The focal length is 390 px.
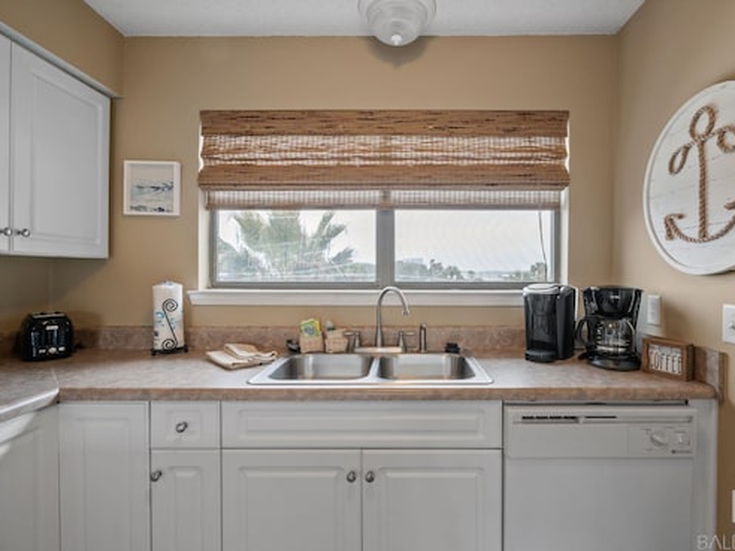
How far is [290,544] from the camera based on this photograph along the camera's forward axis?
136 cm

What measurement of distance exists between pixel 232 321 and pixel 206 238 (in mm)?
466

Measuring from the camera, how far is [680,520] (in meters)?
1.24

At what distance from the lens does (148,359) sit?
183 centimetres

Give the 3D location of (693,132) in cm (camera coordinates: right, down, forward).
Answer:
(116, -51, 125)

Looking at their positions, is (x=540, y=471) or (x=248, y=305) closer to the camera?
(x=540, y=471)

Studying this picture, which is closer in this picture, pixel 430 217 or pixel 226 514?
pixel 226 514

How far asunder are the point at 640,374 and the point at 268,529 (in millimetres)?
1466

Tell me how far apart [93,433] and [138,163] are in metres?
1.26

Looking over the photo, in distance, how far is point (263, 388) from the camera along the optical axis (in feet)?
4.51

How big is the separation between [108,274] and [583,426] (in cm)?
224

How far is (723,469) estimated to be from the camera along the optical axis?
119cm

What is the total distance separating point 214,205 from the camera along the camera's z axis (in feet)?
6.75

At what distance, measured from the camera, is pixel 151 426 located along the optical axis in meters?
1.41

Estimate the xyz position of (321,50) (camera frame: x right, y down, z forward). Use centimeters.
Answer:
(-22, -112, 193)

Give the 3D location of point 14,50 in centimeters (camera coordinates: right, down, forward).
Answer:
(-126, -81, 151)

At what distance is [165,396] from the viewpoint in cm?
139

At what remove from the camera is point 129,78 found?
2.02 metres

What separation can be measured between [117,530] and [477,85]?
233cm

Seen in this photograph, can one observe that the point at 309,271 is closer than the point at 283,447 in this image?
No

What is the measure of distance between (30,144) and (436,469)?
1933mm
